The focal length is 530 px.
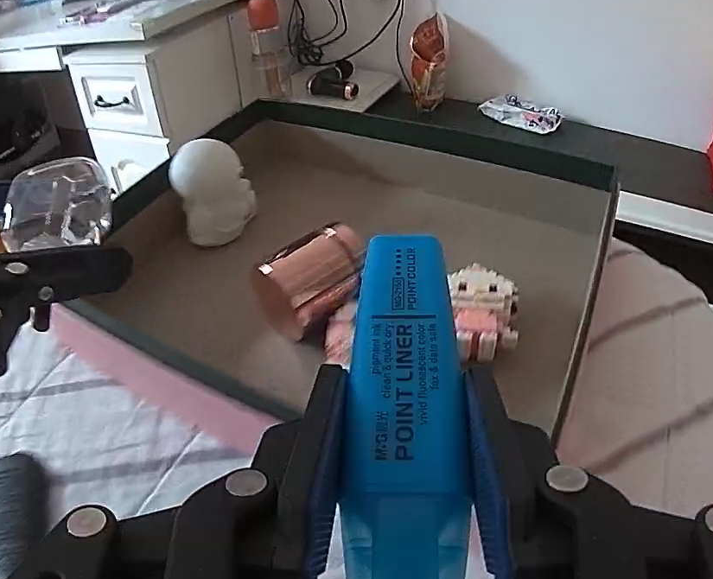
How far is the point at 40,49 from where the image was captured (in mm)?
1023

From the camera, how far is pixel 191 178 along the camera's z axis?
318mm

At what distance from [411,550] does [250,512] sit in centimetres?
3.1

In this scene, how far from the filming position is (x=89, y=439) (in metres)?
0.24

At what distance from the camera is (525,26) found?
3.500ft

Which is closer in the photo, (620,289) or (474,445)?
(474,445)

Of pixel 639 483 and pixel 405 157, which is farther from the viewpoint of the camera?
pixel 405 157

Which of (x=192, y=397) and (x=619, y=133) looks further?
(x=619, y=133)

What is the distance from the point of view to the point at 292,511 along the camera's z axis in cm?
7.2

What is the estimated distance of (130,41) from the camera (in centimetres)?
93.7

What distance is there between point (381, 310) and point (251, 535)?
2.49 inches

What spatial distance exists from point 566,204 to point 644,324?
10.0 cm

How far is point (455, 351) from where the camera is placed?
0.370 feet

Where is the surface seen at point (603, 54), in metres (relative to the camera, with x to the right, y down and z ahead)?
(0.551, -0.526, 1.019)

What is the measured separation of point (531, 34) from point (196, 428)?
3.781ft

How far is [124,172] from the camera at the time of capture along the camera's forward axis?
117.4 cm

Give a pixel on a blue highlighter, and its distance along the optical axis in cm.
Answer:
[404, 393], 10.5 cm

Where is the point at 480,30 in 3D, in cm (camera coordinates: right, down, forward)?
(28.4, -60.6, 112.1)
